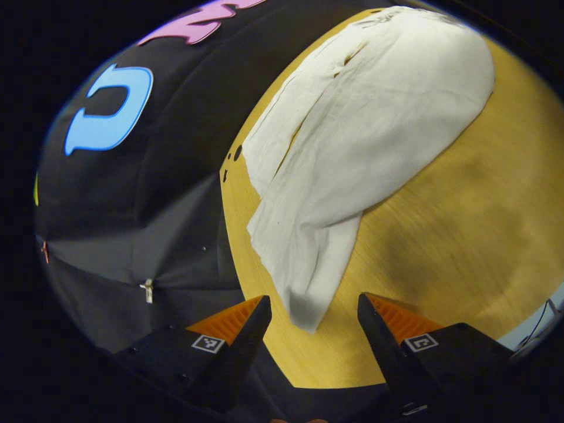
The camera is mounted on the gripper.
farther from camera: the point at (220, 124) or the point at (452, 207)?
the point at (220, 124)
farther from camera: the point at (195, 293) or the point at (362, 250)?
the point at (195, 293)
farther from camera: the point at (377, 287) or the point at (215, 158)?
the point at (215, 158)
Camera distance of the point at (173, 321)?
about 48.4 cm
